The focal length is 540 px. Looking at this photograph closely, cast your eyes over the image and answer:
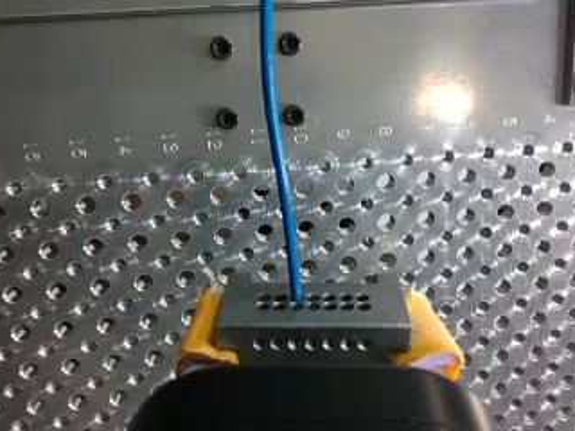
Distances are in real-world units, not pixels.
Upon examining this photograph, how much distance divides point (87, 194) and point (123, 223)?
2.0 centimetres

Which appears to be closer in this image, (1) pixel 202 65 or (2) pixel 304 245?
(1) pixel 202 65

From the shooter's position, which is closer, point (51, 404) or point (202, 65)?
point (202, 65)

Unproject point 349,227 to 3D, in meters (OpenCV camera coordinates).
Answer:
(0.031, 0.006, 0.269)

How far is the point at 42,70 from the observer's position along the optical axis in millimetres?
238

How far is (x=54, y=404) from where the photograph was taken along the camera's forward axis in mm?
274

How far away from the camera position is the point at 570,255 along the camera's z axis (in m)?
0.28

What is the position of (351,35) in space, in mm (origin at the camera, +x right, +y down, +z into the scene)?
(29, -80, 243)

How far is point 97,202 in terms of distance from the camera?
0.25 metres

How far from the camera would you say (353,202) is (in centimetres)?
26.1

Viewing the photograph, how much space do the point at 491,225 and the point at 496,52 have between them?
0.08 meters

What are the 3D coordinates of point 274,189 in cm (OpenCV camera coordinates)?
(-0.6, -1.2, 25.6)

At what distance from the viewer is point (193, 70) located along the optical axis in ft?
0.80

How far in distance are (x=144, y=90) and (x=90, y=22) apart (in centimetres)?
3.4

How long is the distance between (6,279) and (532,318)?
26.6cm

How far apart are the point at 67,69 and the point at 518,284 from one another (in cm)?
23.9

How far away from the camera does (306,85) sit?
0.25 m

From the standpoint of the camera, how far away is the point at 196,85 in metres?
0.24

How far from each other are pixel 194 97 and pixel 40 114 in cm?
6.7

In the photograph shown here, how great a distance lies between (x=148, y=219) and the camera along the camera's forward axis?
0.26 meters
